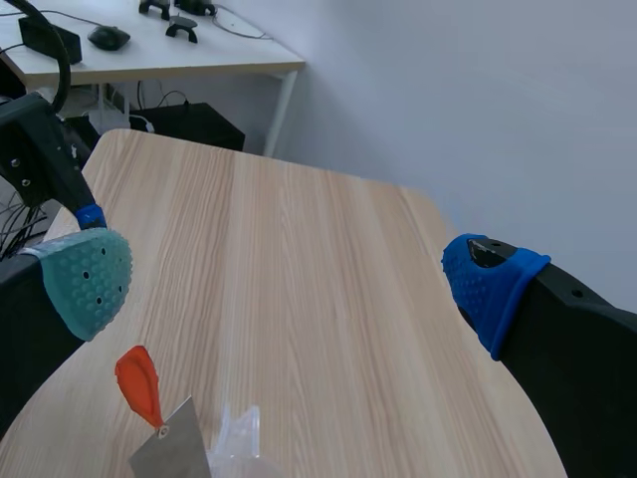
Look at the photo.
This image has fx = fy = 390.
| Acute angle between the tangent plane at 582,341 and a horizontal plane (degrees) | 76 |
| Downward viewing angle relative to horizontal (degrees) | 40 |
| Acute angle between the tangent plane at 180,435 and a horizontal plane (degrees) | 61 |
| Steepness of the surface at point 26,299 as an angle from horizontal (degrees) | 68 |
